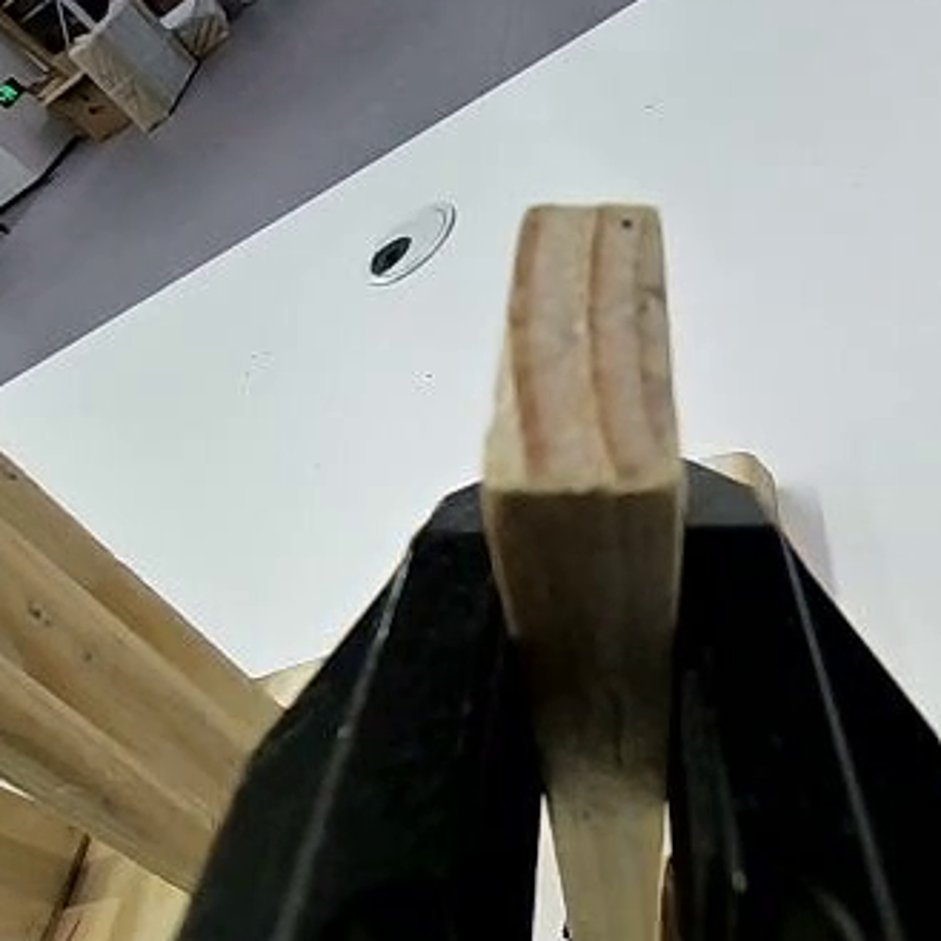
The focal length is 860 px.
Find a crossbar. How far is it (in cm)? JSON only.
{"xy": [584, 381], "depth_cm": 6.4}
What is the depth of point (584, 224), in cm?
7.8
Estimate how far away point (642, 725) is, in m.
0.072
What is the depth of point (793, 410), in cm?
24.3
